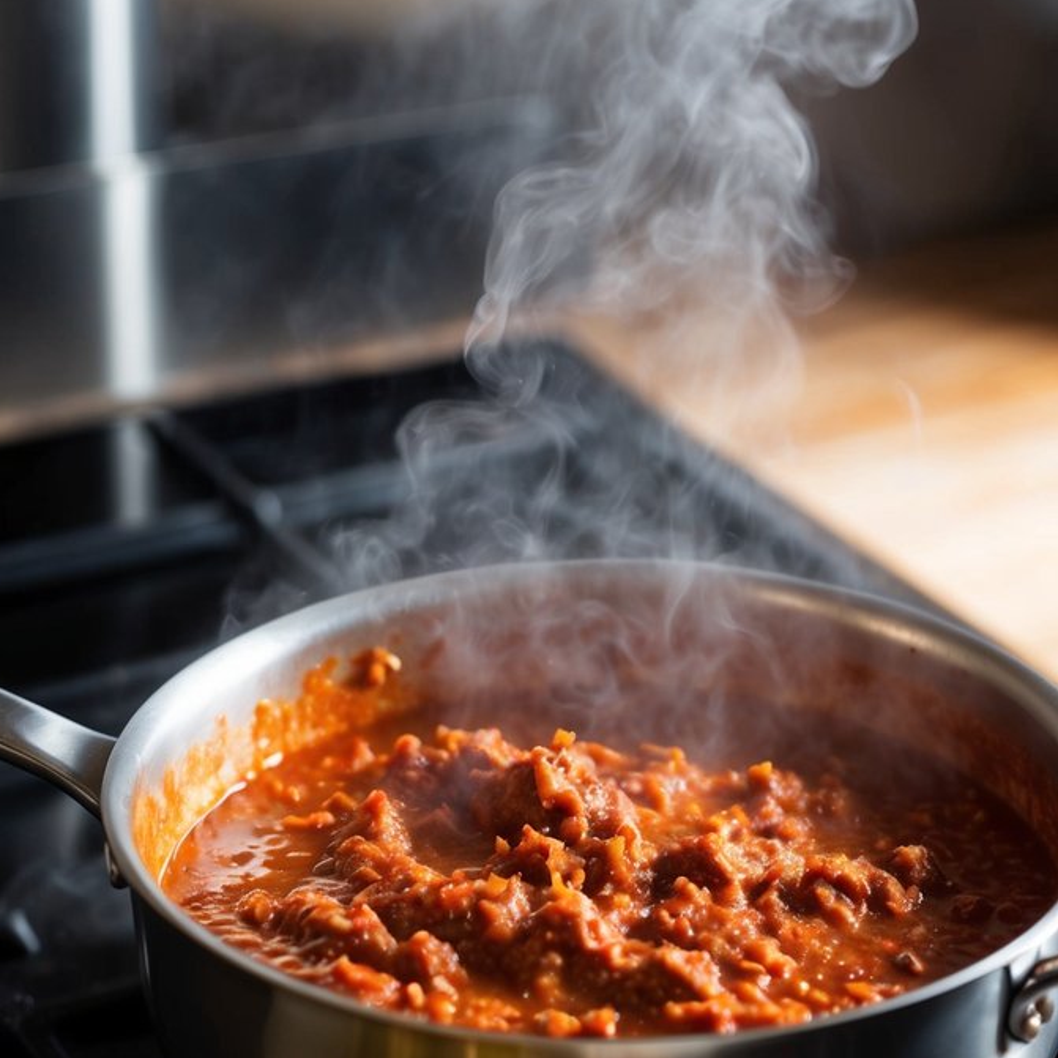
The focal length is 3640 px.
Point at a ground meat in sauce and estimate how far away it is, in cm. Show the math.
Location: (610, 877)
Edge pixels: (174, 869), (1055, 891)
Apparent size = √((1055 - 174)² + (891 - 869)²) = 881 px
Physical size ≈ 20.3 cm
Depth = focal length · physical size / apparent size = 3640 · 20.3 / 881 = 83.9 cm
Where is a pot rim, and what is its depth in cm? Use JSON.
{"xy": [745, 581], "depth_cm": 89.1}
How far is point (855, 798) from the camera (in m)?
0.895
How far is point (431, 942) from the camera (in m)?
0.803
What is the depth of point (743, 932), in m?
0.813
